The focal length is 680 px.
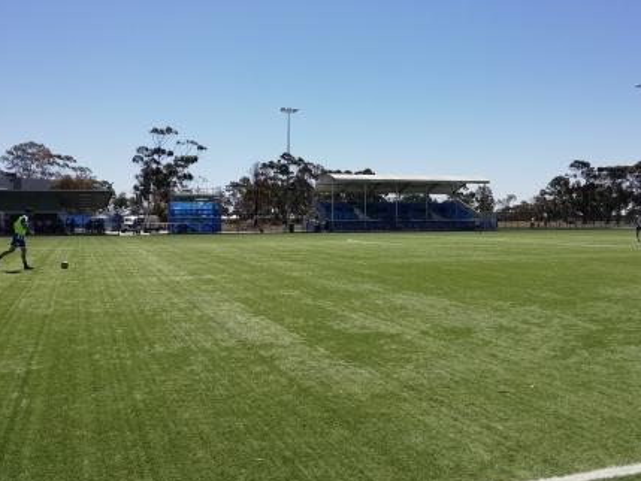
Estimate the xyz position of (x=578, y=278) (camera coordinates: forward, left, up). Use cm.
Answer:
(1709, -650, -95)

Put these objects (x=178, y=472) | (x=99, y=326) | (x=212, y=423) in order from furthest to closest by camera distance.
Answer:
(x=99, y=326) → (x=212, y=423) → (x=178, y=472)

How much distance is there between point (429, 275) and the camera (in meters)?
18.1

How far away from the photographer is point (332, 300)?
509 inches

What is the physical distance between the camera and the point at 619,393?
20.4ft

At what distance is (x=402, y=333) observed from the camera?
30.8ft

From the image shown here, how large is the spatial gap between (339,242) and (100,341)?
32.9 meters

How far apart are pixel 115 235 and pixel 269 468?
61.7 m

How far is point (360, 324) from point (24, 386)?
16.4 feet

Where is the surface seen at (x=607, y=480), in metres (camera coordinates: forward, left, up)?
(4.26, -1.77, -1.47)

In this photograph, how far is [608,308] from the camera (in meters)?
11.7

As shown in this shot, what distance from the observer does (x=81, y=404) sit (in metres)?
5.96

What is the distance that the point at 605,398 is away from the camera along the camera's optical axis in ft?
19.9

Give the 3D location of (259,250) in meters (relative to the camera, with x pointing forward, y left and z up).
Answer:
(32.65, 2.94, -0.46)

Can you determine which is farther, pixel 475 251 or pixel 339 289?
pixel 475 251

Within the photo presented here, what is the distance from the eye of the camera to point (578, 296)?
13.4 metres

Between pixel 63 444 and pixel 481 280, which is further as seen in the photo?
pixel 481 280

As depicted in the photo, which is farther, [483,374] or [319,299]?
[319,299]

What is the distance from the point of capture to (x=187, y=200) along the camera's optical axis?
73018 mm

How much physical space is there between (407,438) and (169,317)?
21.6 feet

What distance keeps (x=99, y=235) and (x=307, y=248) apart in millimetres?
35720

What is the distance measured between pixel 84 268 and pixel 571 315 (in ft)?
51.6

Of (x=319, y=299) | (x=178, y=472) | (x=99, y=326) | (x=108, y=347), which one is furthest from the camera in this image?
(x=319, y=299)
